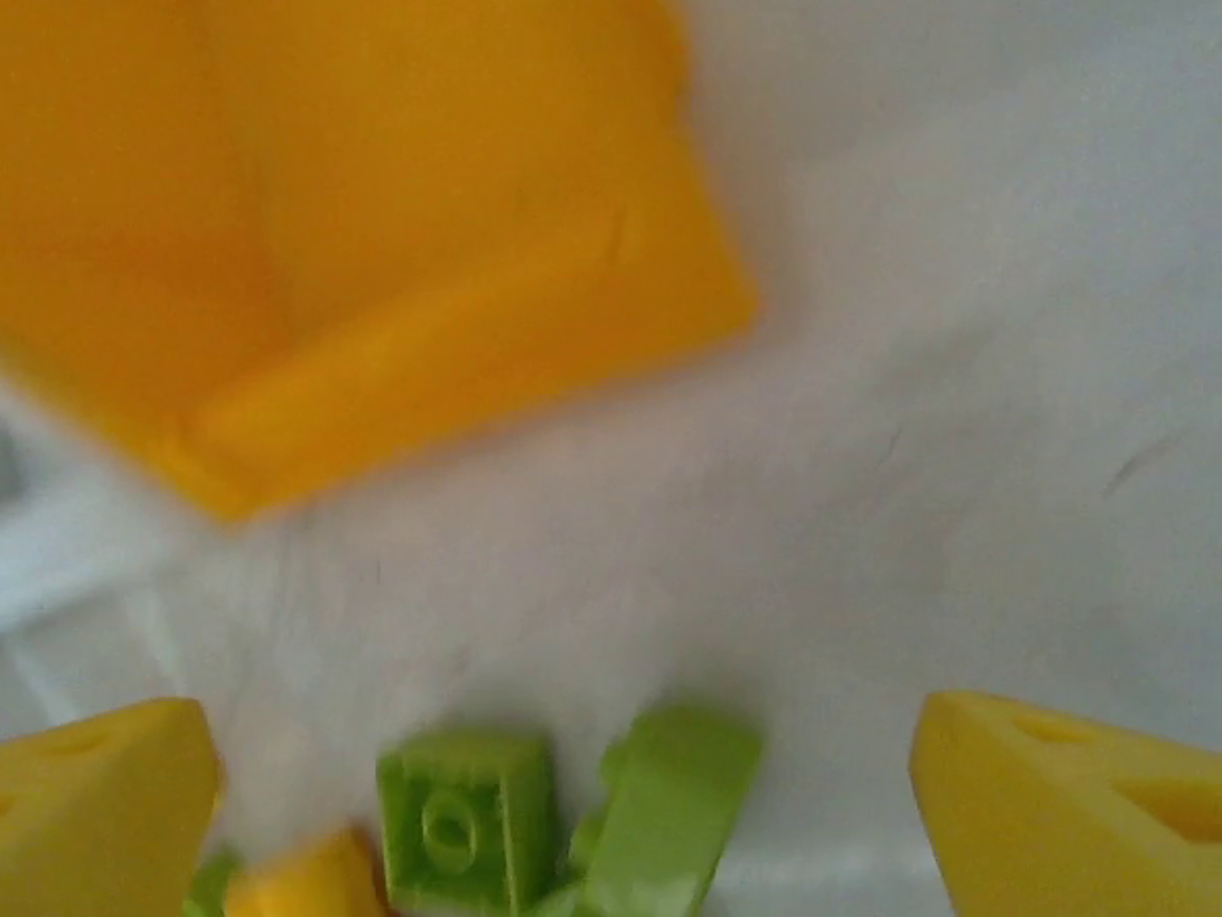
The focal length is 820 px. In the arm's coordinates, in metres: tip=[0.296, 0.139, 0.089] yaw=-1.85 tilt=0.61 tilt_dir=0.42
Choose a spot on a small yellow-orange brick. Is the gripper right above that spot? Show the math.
Small yellow-orange brick: pixel (310, 888)
Where the gripper would land: (718, 601)
Error right in the picture ≈ -0.089 m
Error up in the picture ≈ -0.068 m
Picture right, in the arm's axes = (cos(yaw), sin(yaw)) = (cos(-1.85), sin(-1.85)) = (-0.276, -0.961)
Picture up, in the arm's axes = (-sin(yaw), cos(yaw)) = (0.961, -0.276)
Move = error right × picture right + error up × picture up = -0.089 × (-0.276, -0.961) + (-0.068) × (0.961, -0.276) = (-0.041, 0.104) m
Goal = tip + move = (0.296, 0.139) + (-0.041, 0.104) = (0.255, 0.243) m
Distance to move = √((-0.041)² + 0.104²) = 0.112 m
Lined up (within 0.02 m)? 0.112 ≥ 0.02, so no
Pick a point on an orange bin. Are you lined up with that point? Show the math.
Orange bin: pixel (310, 200)
Where the gripper would land: (718, 601)
Error right in the picture ≈ -0.095 m
Error up in the picture ≈ 0.091 m
Picture right, in the arm's axes = (cos(yaw), sin(yaw)) = (cos(-1.85), sin(-1.85)) = (-0.276, -0.961)
Picture up, in the arm's axes = (-sin(yaw), cos(yaw)) = (0.961, -0.276)
Move = error right × picture right + error up × picture up = -0.095 × (-0.276, -0.961) + 0.091 × (0.961, -0.276) = (0.114, 0.066) m
Goal = tip + move = (0.296, 0.139) + (0.114, 0.066) = (0.410, 0.205) m
Distance to move = √(0.114² + 0.066²) = 0.132 m
Lined up (within 0.02 m)? 0.132 ≥ 0.02, so no
